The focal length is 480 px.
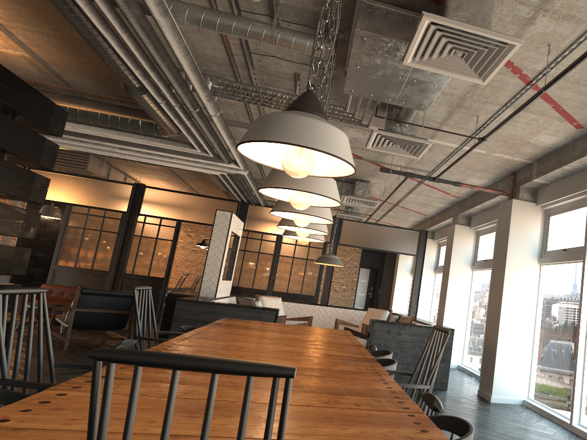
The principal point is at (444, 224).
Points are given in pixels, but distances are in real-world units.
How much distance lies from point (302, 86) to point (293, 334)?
244 cm

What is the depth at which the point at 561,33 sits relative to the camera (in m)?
3.30

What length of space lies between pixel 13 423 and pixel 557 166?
521cm

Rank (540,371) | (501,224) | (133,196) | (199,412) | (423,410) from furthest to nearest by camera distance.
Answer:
(133,196)
(501,224)
(540,371)
(423,410)
(199,412)

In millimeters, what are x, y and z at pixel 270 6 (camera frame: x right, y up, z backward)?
(-1253, 1562, -3411)

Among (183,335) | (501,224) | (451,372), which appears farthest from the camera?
(451,372)

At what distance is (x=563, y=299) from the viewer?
5830 millimetres

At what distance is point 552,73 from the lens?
3846mm

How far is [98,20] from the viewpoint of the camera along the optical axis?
3.16m

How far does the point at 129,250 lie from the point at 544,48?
365 inches

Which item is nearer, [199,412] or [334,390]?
[199,412]

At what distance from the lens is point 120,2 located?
2.85m

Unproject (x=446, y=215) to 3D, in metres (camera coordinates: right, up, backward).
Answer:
(0.04, 0.21, -10.10)

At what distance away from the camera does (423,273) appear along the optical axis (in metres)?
11.7

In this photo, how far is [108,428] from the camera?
114cm

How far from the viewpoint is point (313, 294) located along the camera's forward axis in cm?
1123

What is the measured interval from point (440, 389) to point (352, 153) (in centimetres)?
352

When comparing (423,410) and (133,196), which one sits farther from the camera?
(133,196)

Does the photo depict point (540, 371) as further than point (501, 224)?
No

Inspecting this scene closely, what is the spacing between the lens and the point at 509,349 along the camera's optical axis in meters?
6.22

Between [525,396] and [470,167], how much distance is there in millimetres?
3185

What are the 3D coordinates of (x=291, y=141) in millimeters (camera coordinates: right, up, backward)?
(-424, 229, -1317)

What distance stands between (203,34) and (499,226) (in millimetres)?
4299
